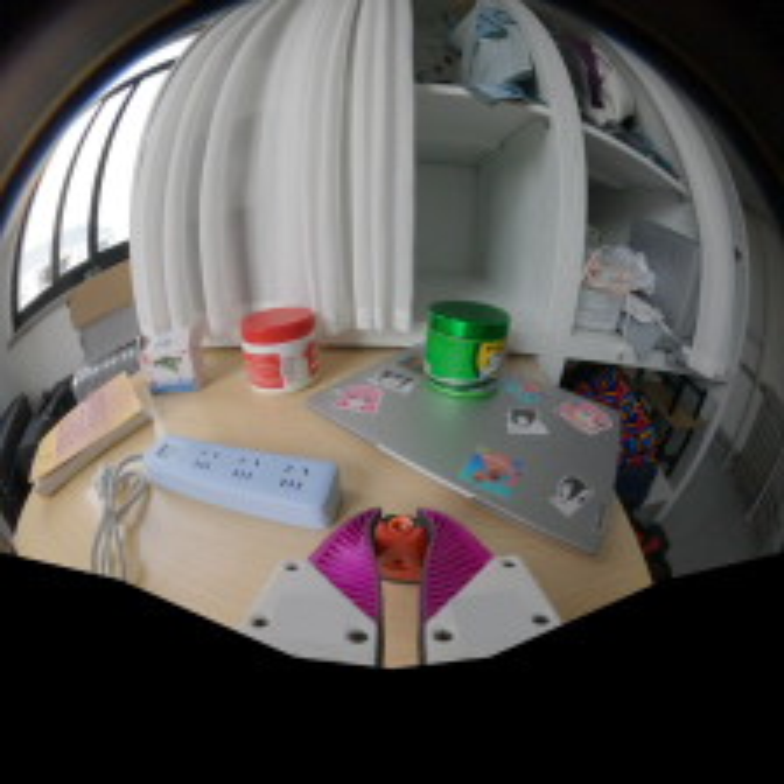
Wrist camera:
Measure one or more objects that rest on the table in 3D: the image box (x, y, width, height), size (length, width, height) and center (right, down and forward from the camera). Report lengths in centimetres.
- blue power strip: [144, 438, 196, 90], [18.2, 4.4, 3.3], [-12.9, 7.3, 21.2] cm

